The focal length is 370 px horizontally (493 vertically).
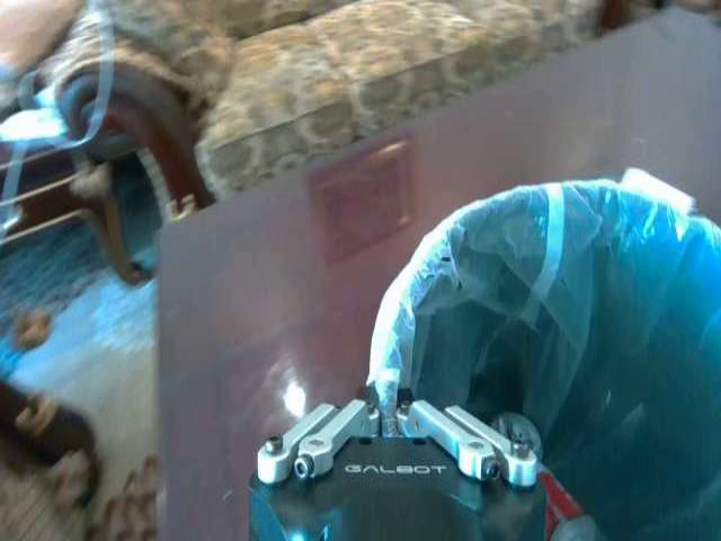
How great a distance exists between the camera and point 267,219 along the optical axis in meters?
0.815

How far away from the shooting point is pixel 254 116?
3.902 ft

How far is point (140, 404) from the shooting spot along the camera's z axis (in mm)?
1193

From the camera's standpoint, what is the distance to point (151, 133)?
3.651 feet

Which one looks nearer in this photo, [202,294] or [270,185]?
[202,294]

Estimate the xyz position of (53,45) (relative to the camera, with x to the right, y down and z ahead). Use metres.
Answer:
(-1.065, -0.585, 1.259)

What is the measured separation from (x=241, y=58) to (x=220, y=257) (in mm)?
895

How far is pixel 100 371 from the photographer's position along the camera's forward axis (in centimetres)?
128.0

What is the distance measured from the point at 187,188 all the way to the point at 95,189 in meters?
0.271

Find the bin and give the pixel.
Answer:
[562, 327]

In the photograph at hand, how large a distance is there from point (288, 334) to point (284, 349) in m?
0.025

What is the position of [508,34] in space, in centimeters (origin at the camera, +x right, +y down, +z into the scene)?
(54.0, -66.5, 135.6)

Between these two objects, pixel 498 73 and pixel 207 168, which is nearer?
pixel 207 168

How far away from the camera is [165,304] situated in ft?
2.302

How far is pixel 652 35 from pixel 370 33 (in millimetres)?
909

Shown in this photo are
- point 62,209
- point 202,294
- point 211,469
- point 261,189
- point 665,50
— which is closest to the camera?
point 211,469

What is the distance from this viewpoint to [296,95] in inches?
48.15

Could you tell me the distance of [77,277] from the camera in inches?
60.96
